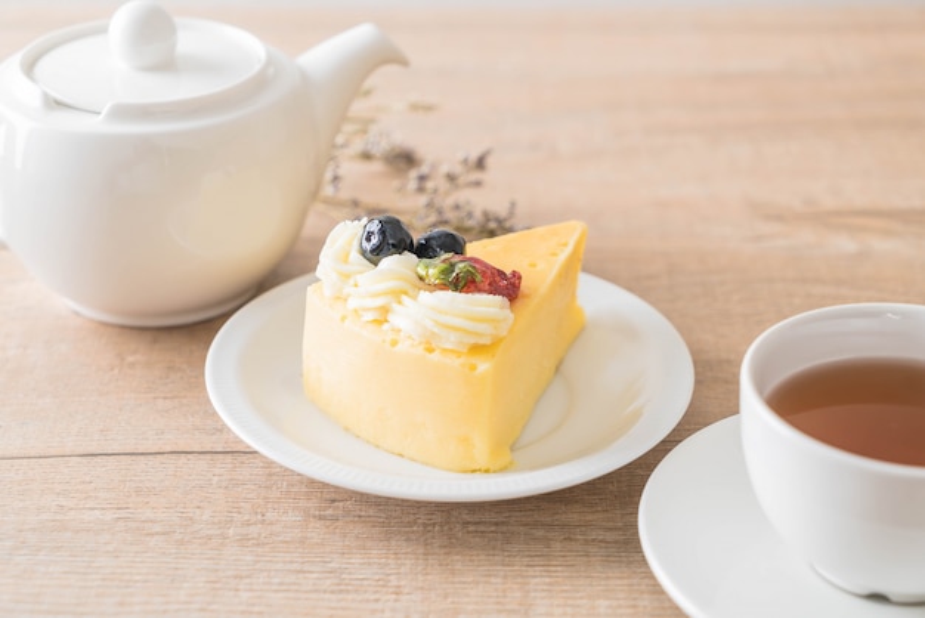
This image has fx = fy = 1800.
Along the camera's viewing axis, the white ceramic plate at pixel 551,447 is 61.3 centimetres out.
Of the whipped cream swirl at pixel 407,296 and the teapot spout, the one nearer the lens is the whipped cream swirl.
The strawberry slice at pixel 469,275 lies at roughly 60.4 centimetres from the camera.
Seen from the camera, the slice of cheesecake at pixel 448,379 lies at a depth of 59.0 centimetres.
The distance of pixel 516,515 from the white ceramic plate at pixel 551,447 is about 3.7 centimetres.
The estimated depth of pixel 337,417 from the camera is 62.7 centimetres.
